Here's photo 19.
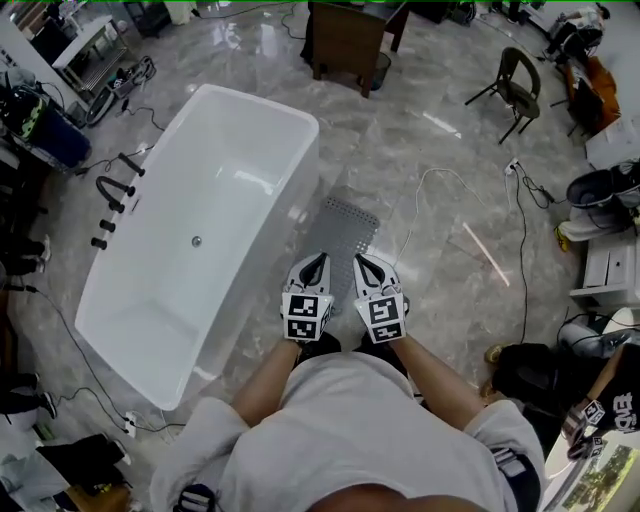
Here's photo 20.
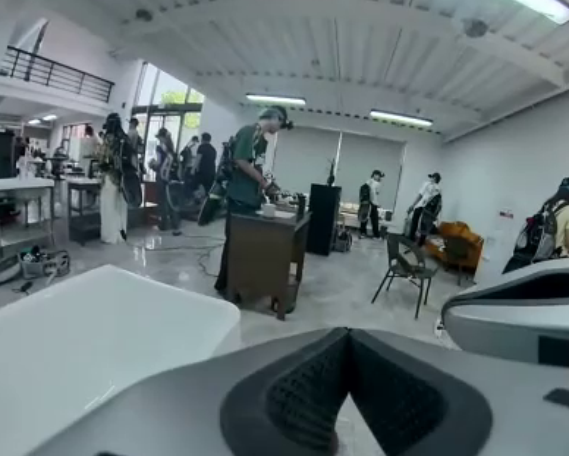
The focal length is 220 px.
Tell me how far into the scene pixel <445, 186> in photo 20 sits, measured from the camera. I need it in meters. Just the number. 4.15
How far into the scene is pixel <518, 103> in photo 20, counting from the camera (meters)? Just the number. 1.75
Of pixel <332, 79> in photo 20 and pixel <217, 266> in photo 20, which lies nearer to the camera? pixel <217, 266> in photo 20
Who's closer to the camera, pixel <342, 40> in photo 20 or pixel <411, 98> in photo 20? pixel <342, 40> in photo 20
